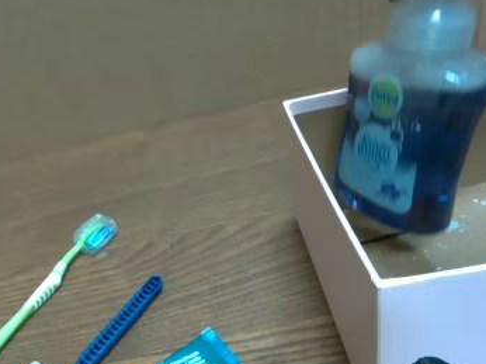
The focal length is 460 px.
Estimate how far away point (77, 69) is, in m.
0.550
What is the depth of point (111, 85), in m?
0.563
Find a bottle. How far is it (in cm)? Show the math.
Position in the image: (423, 78)
Opposite edges: (350, 65), (482, 110)
Size in the image = sqrt((482 - 350)**2 + (110 - 65)**2) = 139 px
True size ~ 6.9 cm
Depth = focal length * true size / size in the image = 460 * 6.9 / 139 = 22.8 cm
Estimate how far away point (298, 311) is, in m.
0.295
